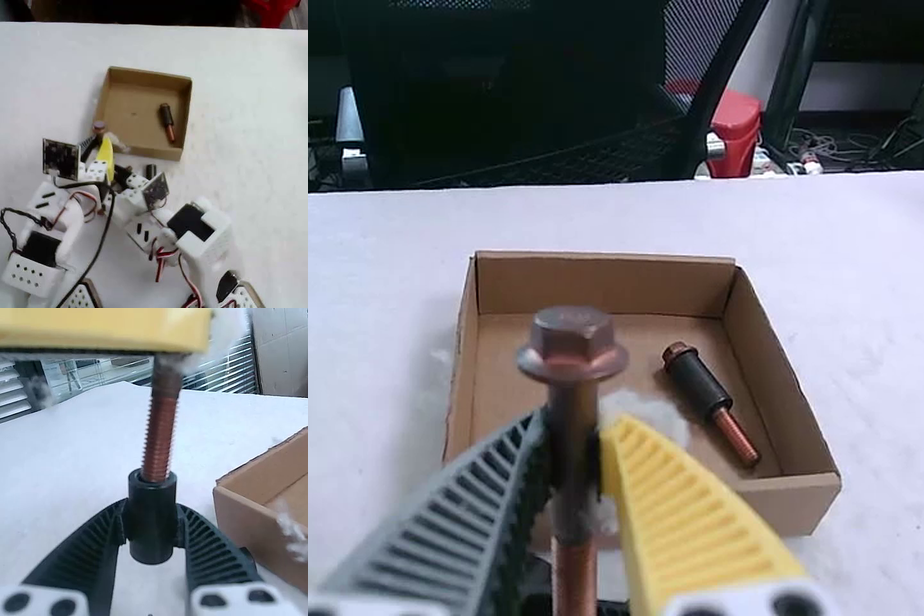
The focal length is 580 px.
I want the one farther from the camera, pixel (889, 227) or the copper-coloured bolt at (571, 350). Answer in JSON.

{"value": "pixel (889, 227)"}

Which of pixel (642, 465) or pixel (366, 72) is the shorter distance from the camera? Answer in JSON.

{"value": "pixel (642, 465)"}

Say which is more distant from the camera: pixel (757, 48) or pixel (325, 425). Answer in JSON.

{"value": "pixel (757, 48)"}

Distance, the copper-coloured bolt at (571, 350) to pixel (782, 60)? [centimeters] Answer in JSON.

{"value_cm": 214.3}

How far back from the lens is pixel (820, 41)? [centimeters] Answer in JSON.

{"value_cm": 196.8}

